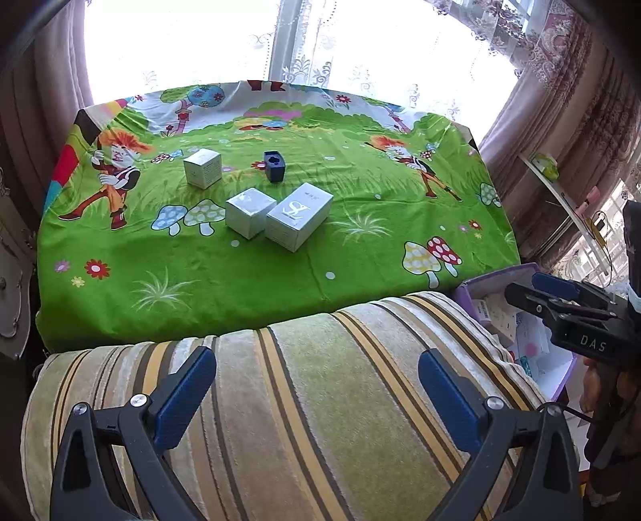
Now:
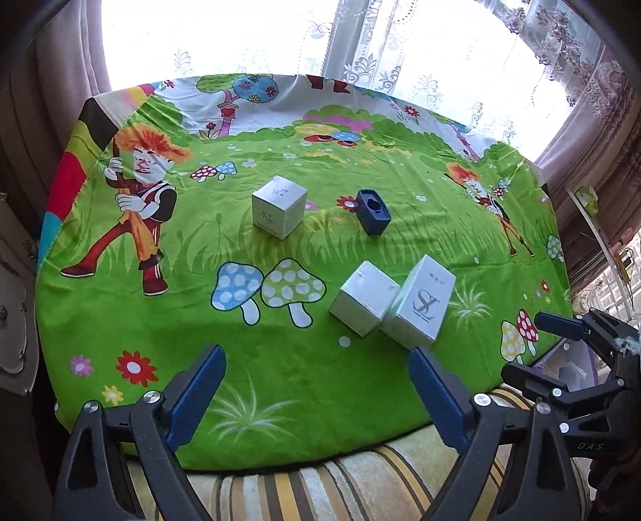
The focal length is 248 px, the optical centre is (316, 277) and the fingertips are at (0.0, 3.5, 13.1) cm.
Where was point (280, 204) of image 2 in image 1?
[198, 162]
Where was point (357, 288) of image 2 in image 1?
[239, 201]
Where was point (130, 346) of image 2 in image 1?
[96, 256]
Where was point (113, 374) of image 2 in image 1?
[82, 270]
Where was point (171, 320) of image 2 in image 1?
[124, 239]
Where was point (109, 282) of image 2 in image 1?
[89, 222]
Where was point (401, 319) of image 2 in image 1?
[271, 218]
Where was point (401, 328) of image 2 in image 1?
[274, 227]
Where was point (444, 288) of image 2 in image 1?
[317, 201]
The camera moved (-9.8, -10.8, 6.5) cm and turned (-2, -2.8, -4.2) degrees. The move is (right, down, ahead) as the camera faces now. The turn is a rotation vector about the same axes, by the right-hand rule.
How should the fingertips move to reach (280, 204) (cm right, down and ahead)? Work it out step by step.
Match in image 1: (198, 162)
Lens distortion: too large to triangulate
Estimated depth ≈ 21.7 cm
Right of the camera ≈ -3.2 cm
Down from the camera ≈ -6.6 cm
From the fingertips = (right, down, depth) - fingertips = (-3.2, -6.6, 21.7) - (0.0, 3.5, 13.1) = (-3.2, -10.1, 8.6) cm
Between the fingers? no
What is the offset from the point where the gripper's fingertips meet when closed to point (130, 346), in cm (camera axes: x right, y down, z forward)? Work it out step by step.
Match in image 1: (96, 256)
Lens distortion: too large to triangulate
Estimated depth ≈ 15.6 cm
Right of the camera ≈ -15.3 cm
Down from the camera ≈ 5.7 cm
From the fingertips = (right, down, depth) - fingertips = (-15.3, 5.7, 15.6) - (0.0, 3.5, 13.1) = (-15.3, 2.2, 2.5) cm
Between the fingers? no
